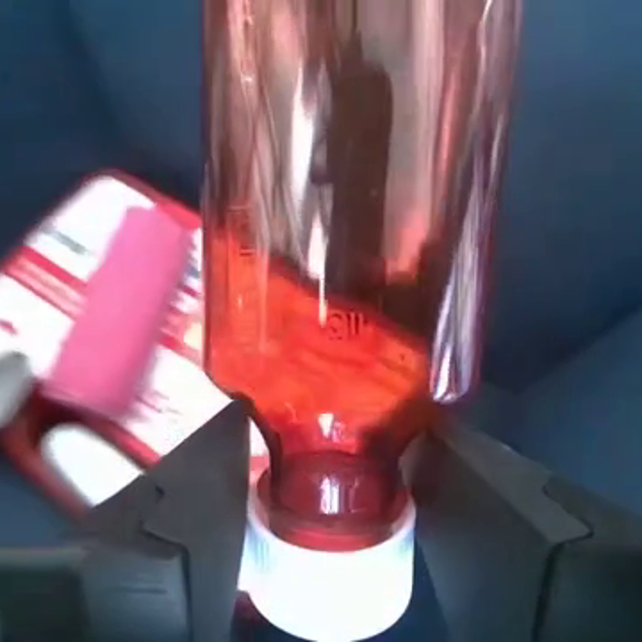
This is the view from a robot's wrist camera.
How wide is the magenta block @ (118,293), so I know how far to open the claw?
4.2 cm

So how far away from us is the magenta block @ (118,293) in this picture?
30.2 cm

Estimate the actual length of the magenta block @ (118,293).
11.6 cm

